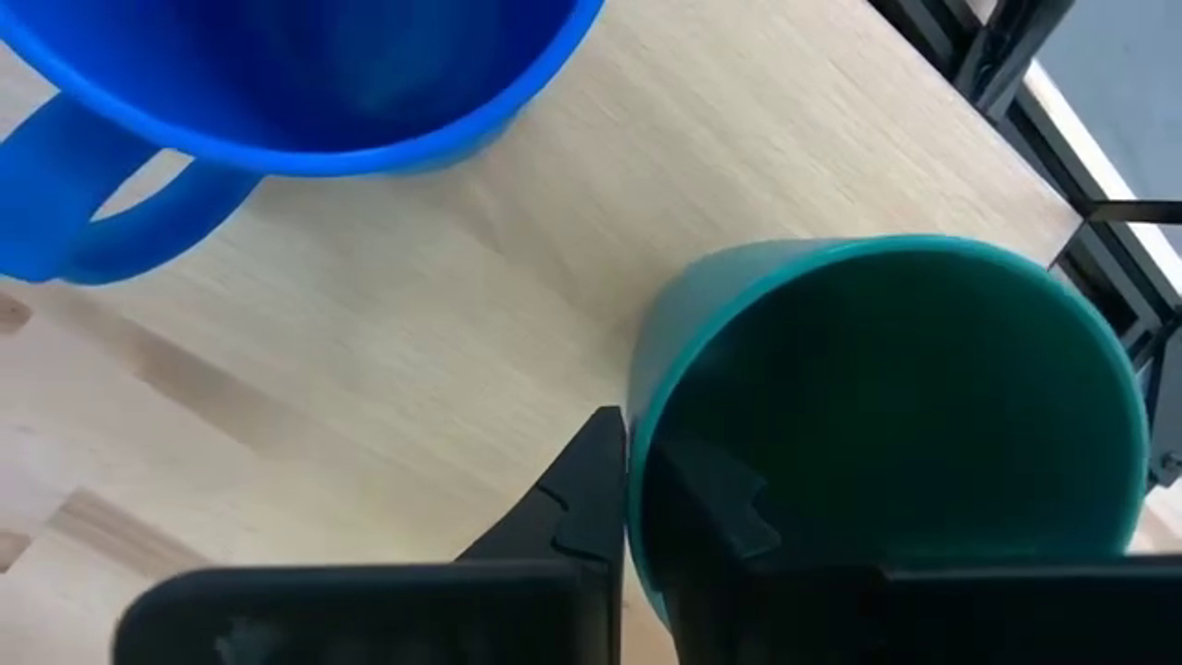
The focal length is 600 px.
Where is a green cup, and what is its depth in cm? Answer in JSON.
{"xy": [892, 366], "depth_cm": 13.9}
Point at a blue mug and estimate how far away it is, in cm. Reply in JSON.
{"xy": [281, 85], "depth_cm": 15.3}
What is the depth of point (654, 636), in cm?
26.4
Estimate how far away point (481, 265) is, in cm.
17.6
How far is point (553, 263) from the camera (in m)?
0.180
